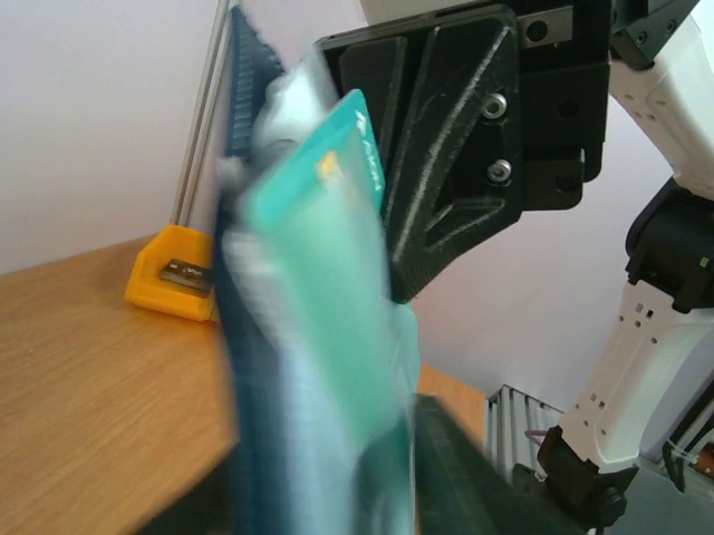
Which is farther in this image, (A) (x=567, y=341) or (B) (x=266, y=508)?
(A) (x=567, y=341)

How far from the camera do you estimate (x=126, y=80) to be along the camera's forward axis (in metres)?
0.656

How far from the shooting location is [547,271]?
74.0cm

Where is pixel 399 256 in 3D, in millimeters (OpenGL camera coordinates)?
(10, 2, -96)

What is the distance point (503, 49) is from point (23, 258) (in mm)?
725

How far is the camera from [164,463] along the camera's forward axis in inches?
17.09

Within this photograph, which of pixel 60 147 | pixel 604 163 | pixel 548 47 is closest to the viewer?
pixel 548 47

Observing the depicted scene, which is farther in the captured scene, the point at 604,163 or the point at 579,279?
the point at 579,279

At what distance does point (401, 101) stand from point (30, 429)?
483 mm

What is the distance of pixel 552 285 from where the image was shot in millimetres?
743

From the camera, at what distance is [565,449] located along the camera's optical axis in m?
0.464

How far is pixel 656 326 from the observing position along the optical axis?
1.238 ft

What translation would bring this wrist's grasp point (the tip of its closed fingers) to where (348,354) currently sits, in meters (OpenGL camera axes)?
(-0.001, 0.020, 0.028)

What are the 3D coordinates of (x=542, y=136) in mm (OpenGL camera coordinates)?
(64, 43, -147)

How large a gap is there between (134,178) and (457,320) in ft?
2.065

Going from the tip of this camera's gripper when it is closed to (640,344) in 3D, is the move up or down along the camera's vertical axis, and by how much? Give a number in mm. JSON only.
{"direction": "down", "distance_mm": 39}

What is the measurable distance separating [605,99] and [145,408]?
1.683 ft

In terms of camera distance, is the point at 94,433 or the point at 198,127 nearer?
the point at 94,433

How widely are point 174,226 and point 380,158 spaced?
27.79 inches

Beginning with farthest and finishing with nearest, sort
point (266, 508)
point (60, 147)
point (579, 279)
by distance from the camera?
point (579, 279) → point (60, 147) → point (266, 508)

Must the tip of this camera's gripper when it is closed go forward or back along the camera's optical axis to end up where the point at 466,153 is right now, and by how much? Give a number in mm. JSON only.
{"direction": "forward", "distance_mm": 41}

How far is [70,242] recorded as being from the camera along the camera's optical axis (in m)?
0.689

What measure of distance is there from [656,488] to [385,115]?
2.715ft

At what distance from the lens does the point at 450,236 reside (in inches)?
4.68

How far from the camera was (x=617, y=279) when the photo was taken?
71.3 cm

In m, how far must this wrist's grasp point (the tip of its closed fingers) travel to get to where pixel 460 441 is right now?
0.031

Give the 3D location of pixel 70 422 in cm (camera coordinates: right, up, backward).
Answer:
(-28.6, -16.1, -43.7)
